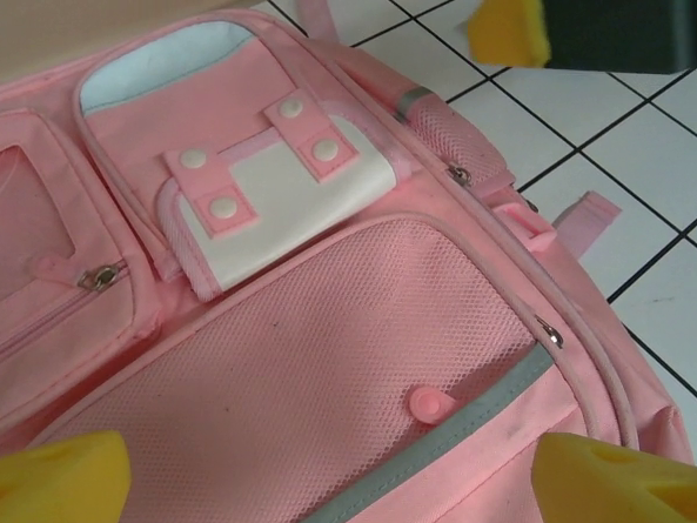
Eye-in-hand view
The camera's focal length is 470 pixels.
> To spot the pink backpack @ (x=239, y=252) near the end of an edge-to-edge sweep of the photo, should the sweep begin at the right or left edge?
Right
> If the robot shifts sideways to the camera's left, does it go toward or away from the pink strap @ (x=581, y=223)?
Away from
